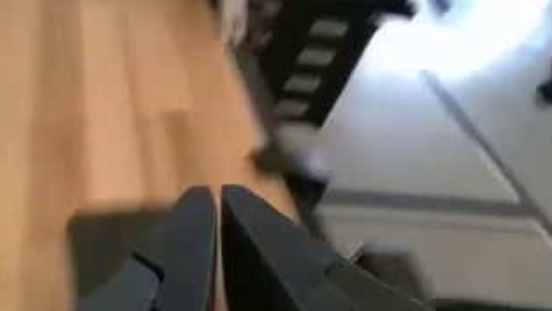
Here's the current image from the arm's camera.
Input: How much further from the lens than pixel <129, 11> is pixel <479, 265>?
Options: 2321 millimeters | 1326 millimeters
Output: 1326 millimeters
Input: How much further from the lens than pixel <243, 297> is pixel <520, 59>?
Options: 1574 millimeters | 3149 millimeters | 393 millimeters | 787 millimeters
Output: 3149 millimeters
Input: How much further from the lens than pixel <50, 297> is pixel <517, 100>?
Options: 6231 millimeters | 3982 millimeters | 2545 millimeters
Output: 2545 millimeters
Input: Check: pixel <181, 18> nearer than 300 millimeters to camera?
Options: Yes | No
Output: No
Input: Length of the straight line joining pixel <50, 297> and pixel <520, 59>?
Options: 811 millimeters | 1634 millimeters | 3291 millimeters
Output: 3291 millimeters
Input: Pixel <181, 18> to pixel <517, 100>, how far?
Options: 8259 millimeters | 2558 millimeters | 5588 millimeters | 3780 millimeters
Output: 2558 millimeters
